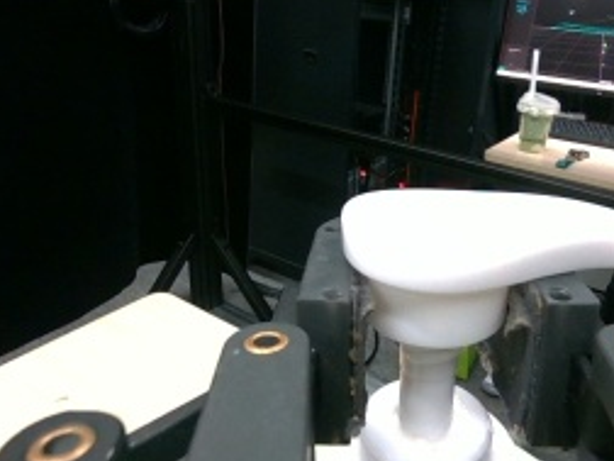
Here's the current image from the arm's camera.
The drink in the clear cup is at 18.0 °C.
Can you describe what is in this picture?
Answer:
A dark robot gripper has its jaws around a smooth white pump-like top, with a wooden board, black framing, and a desk holding a drink and a screen behind it.
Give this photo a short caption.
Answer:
Gripper at a white pump top
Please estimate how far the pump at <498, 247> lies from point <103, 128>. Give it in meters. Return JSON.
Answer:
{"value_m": 1.62}
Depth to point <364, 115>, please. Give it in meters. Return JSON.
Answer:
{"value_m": 2.21}
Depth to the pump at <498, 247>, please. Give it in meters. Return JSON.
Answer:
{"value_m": 0.08}
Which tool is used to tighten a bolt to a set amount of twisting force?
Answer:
A torque wrench
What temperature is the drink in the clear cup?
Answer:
18.0 °C
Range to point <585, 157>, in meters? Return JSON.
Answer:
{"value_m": 1.21}
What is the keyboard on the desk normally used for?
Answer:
Typing into a computer
